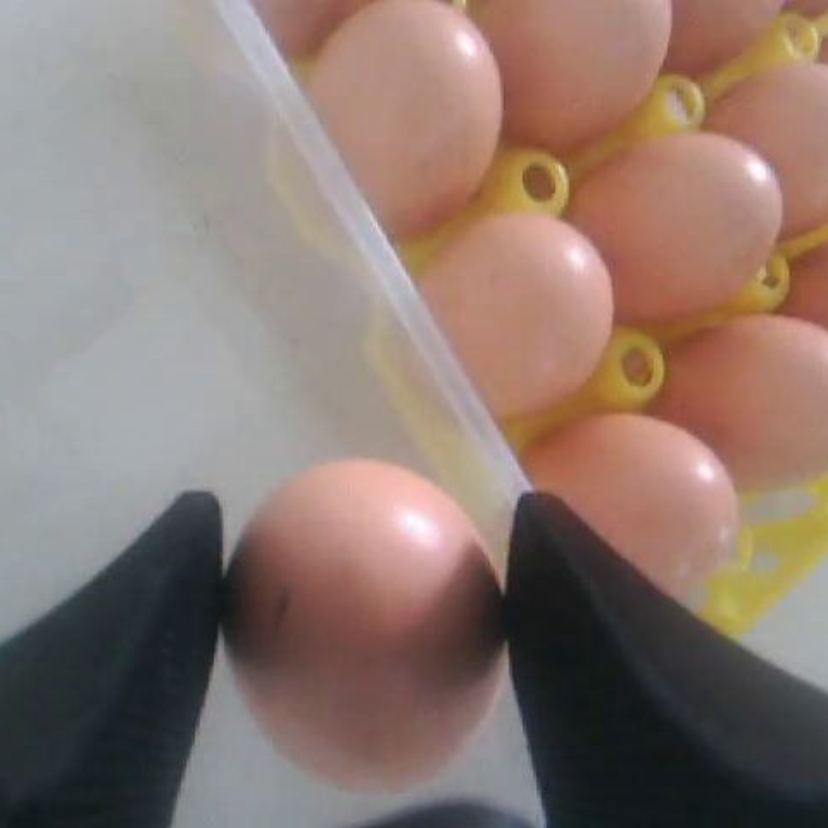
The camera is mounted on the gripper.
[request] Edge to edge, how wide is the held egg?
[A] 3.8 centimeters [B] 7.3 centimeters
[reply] A
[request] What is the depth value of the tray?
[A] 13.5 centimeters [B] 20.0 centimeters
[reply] B
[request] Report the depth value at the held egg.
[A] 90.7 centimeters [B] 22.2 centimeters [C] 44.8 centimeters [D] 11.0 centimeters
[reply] D
